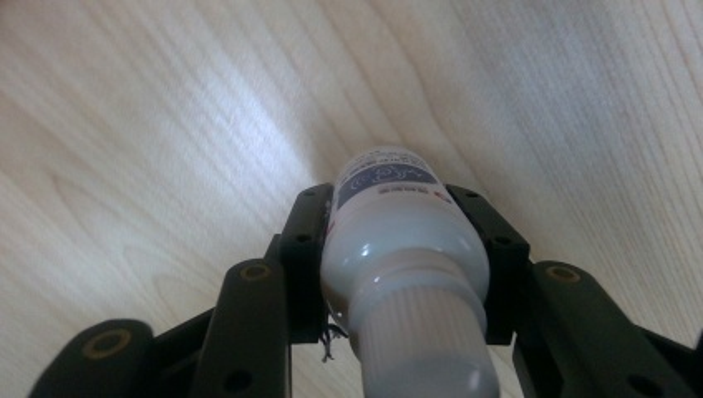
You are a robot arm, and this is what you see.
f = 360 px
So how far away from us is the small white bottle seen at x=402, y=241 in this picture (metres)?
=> Roughly 0.067 metres.
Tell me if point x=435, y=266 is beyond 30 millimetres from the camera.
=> Yes
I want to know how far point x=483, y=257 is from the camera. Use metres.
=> 0.071 metres, roughly.
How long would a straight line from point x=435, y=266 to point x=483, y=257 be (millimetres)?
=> It comes to 14 millimetres.
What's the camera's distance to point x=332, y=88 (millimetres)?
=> Somewhere near 106 millimetres.
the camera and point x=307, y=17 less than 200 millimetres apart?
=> Yes
